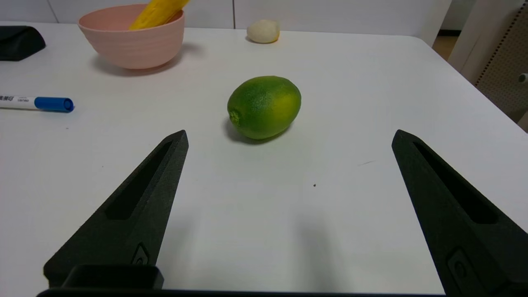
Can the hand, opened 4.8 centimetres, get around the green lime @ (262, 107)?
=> no
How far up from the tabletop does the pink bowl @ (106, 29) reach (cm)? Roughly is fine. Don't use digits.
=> seven centimetres
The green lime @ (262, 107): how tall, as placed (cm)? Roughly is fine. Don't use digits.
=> six centimetres
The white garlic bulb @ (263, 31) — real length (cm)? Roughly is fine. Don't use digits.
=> six centimetres
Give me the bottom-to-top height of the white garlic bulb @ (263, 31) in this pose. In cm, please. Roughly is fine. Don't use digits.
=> four centimetres
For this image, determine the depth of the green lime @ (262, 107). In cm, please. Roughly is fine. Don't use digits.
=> twenty-six centimetres
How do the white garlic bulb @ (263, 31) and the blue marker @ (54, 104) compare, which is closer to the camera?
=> the blue marker
